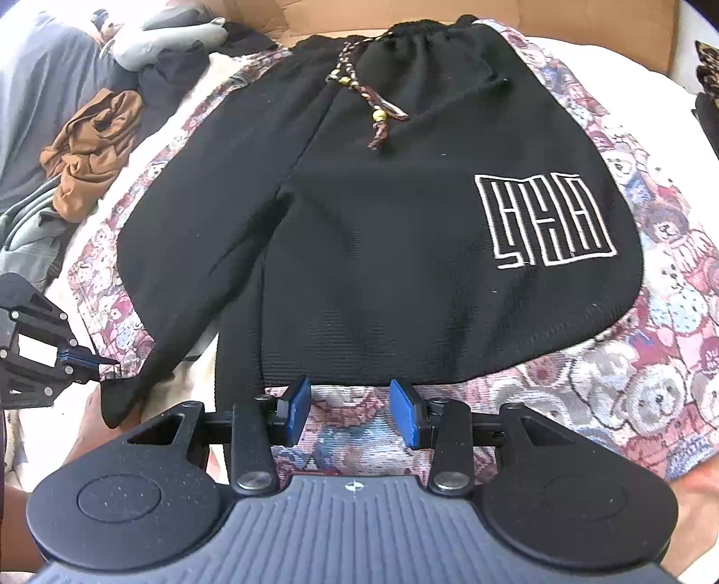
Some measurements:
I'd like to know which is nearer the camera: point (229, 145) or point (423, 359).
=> Point (423, 359)
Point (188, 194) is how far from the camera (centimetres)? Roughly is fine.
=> Approximately 30 cm
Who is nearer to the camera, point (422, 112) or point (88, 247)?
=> Point (422, 112)
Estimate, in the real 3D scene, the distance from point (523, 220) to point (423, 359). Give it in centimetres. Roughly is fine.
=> Approximately 11 cm
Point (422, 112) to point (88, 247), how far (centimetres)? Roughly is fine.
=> Approximately 46 cm
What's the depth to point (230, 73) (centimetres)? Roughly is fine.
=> Approximately 46 cm
